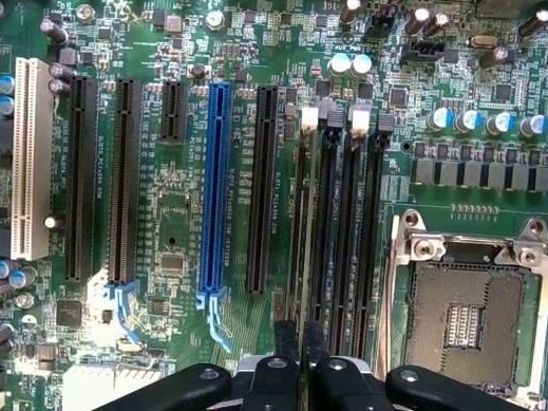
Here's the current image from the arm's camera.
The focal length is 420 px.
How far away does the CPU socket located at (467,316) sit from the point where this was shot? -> 188 mm
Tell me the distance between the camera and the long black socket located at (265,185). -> 182 mm
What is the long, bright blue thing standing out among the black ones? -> It is a blue expansion card slot on the circuit board.
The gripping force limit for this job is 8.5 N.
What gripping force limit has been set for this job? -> 8.5 N
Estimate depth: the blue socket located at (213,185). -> 179 mm
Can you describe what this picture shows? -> A black gripper is positioned over a green computer motherboard with expansion slots, memory slots and an empty processor socket.
